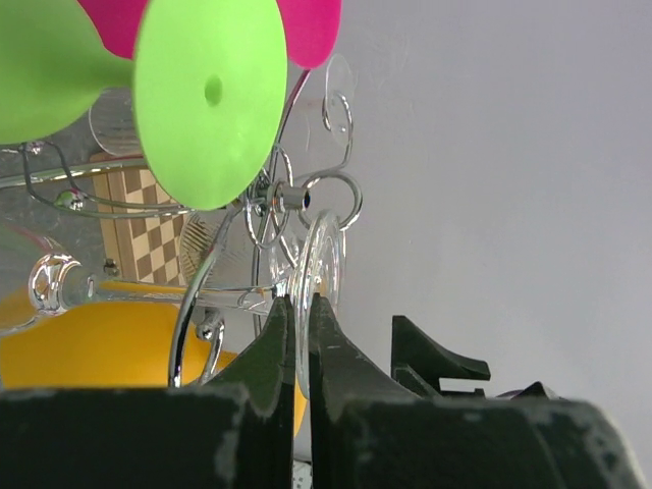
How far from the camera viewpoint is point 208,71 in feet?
0.390

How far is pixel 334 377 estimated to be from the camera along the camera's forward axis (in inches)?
3.11

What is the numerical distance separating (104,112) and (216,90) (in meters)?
0.487

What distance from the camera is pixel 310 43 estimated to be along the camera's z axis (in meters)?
0.216

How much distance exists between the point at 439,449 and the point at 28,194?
1.712 feet

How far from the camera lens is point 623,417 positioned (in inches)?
29.44

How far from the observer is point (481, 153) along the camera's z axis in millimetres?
731

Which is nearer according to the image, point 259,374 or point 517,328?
point 259,374

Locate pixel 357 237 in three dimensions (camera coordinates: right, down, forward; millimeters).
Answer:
(55, -12, 807)

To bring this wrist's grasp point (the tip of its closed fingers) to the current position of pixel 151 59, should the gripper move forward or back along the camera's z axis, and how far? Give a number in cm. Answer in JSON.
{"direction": "back", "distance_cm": 5.1}

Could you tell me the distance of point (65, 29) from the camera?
13.7 centimetres

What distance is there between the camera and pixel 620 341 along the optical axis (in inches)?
28.63

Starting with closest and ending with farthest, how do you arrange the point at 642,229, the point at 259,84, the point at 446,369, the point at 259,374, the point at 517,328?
1. the point at 259,374
2. the point at 259,84
3. the point at 446,369
4. the point at 642,229
5. the point at 517,328

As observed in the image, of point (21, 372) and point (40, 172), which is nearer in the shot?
point (21, 372)

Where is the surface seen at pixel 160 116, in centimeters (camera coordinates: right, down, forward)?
(-4.0, -3.1, 10.4)

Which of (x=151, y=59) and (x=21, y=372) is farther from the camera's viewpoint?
(x=21, y=372)

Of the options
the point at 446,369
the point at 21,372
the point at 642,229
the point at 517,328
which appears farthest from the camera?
the point at 517,328

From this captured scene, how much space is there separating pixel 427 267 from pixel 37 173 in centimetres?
59.8

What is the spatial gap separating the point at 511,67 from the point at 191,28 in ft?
2.324

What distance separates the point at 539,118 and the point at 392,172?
0.241 metres

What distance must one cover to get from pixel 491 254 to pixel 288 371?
0.729 metres

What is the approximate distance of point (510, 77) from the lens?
0.701 metres

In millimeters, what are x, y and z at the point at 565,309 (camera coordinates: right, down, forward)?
(396, 107, 740)

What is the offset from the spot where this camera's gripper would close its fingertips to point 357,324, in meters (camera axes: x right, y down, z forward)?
(0.065, 0.132, 0.687)

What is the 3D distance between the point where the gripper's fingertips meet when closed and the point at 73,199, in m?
0.457

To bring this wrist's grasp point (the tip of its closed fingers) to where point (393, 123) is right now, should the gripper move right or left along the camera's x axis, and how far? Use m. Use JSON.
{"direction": "right", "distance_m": 0.122}

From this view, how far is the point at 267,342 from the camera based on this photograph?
0.098 metres
